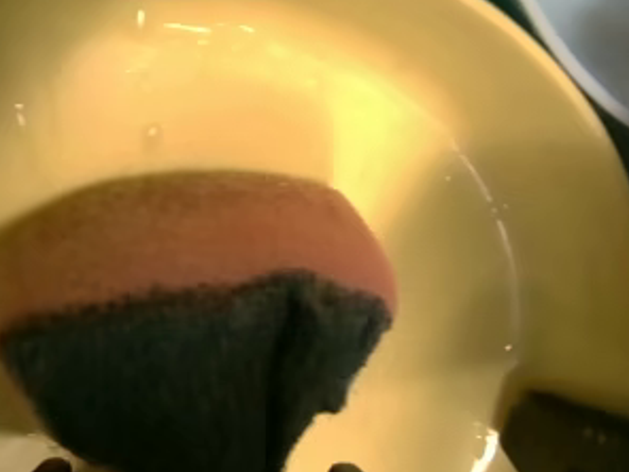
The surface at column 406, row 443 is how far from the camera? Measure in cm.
Around 13.7 centimeters
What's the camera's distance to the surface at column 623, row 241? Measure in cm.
Around 11.1 centimeters
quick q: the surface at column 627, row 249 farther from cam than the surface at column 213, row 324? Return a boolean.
True
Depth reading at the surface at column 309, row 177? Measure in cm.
Around 10.1 centimeters
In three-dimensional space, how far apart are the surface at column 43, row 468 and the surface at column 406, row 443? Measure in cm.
Around 7.6 centimeters
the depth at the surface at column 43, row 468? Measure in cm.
Around 8.3 centimeters
